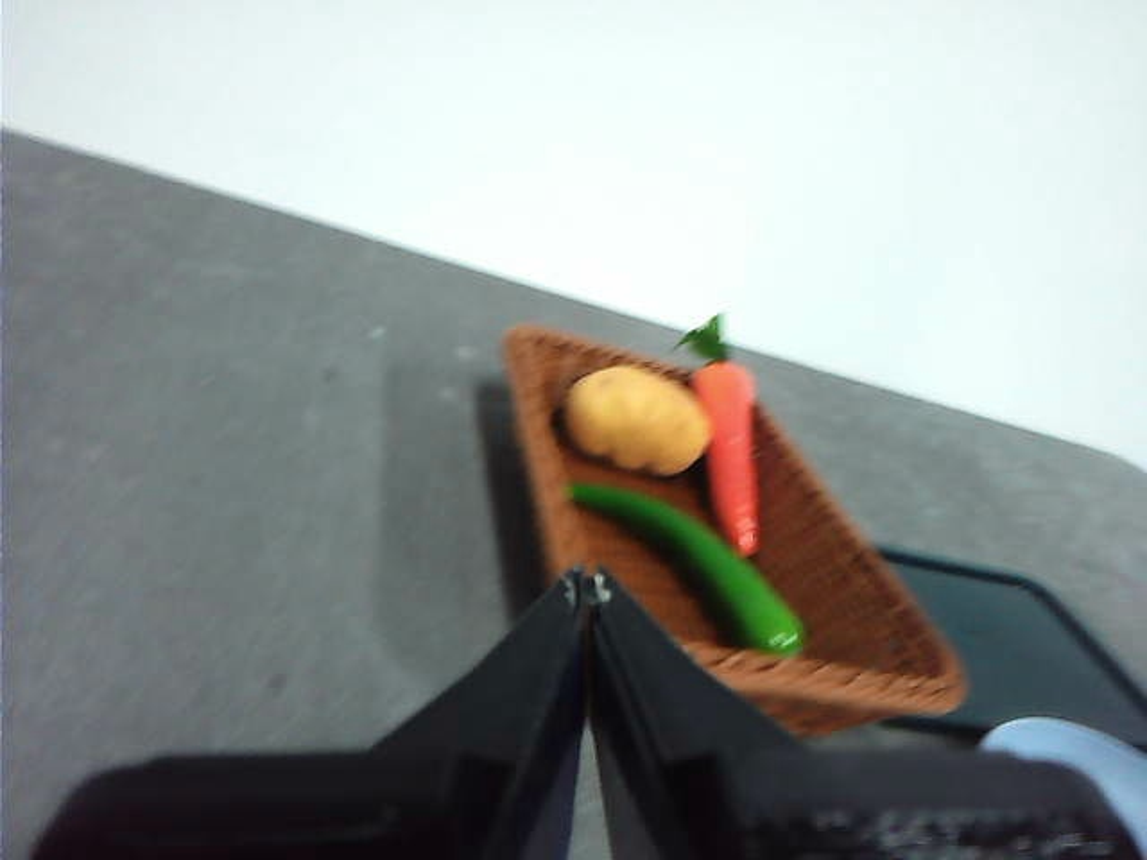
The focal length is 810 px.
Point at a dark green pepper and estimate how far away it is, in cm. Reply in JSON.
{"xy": [690, 558], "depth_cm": 43.2}
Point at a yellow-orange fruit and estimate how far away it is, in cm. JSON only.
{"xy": [637, 418], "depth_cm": 49.0}
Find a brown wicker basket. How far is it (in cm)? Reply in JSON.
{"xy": [861, 619], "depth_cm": 41.6}
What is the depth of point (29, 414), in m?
0.375
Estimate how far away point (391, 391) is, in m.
0.522
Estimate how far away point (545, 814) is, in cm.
9.3
